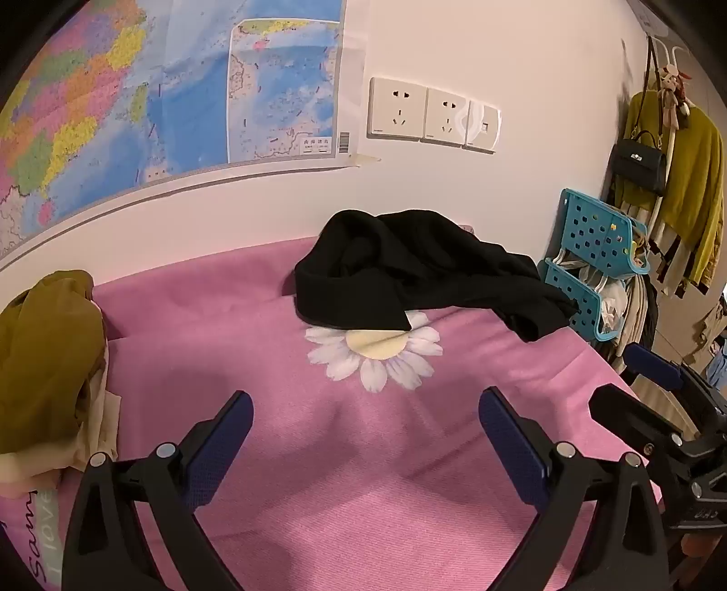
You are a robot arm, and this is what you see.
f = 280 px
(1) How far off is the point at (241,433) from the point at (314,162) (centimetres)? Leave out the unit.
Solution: 32.3
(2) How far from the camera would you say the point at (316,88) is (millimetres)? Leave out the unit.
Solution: 251
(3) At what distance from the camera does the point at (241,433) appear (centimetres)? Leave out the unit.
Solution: 9.6
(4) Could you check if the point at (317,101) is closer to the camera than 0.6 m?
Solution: yes
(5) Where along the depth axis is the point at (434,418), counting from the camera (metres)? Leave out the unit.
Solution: 0.227
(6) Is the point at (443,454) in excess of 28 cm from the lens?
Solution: no
